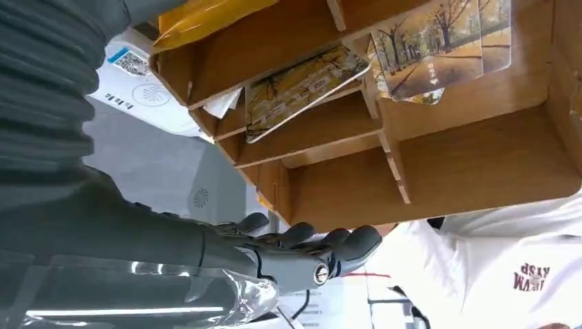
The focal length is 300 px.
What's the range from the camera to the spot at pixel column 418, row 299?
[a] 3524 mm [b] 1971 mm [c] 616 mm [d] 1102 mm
[c] 616 mm
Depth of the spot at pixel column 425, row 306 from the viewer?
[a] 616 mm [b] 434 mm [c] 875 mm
[a] 616 mm
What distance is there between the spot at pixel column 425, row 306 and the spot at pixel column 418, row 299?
19 mm
